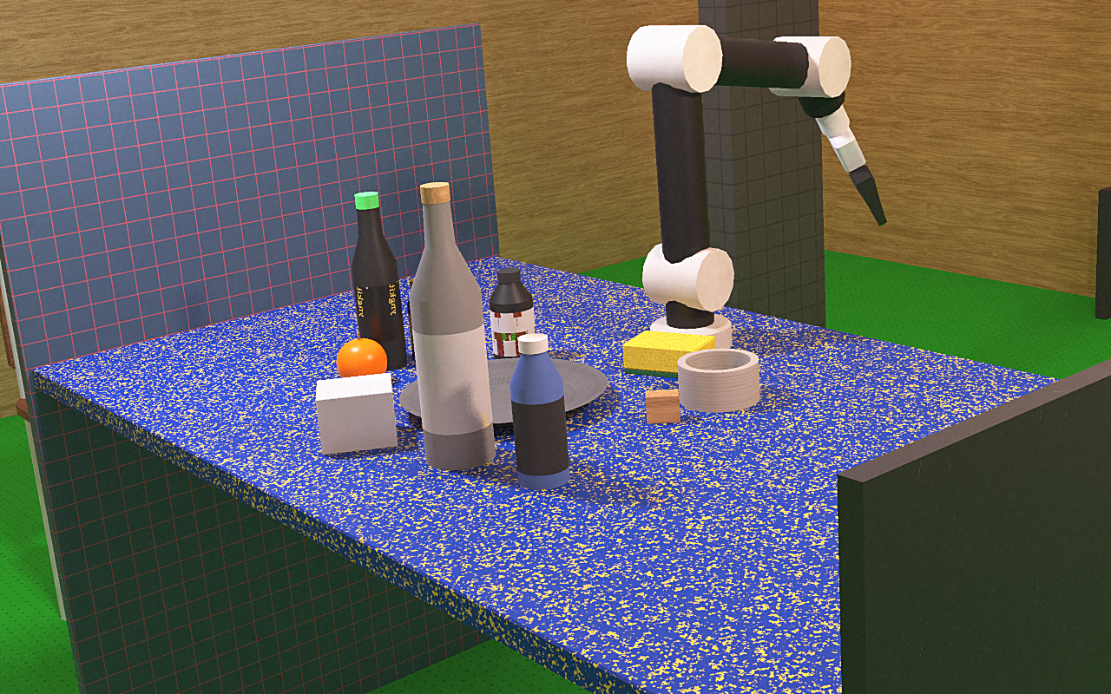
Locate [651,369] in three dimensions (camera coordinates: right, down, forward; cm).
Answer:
(11.9, 2.7, 184.9)

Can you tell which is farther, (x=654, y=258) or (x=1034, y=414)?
(x=654, y=258)

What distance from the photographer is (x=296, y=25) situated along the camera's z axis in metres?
4.546

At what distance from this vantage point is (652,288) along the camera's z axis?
1.924 metres

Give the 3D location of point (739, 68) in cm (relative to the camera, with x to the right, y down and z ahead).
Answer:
(23.4, -35.3, 188.8)

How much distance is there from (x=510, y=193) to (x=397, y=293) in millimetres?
3230

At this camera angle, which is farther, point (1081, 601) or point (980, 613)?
point (1081, 601)

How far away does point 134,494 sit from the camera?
222.5 cm

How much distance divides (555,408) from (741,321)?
2.048 feet

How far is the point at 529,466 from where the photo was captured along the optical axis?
1.513 m

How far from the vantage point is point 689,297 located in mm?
1886

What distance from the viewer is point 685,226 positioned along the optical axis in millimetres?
1877

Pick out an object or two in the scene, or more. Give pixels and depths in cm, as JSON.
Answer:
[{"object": "bottle", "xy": [539, 416], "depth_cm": 149.4}]

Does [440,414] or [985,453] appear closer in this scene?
[985,453]

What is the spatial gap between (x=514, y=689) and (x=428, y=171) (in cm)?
88.7

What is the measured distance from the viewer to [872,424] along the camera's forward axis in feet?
5.340

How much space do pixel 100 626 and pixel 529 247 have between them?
3.155 meters

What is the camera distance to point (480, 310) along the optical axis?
5.139 feet
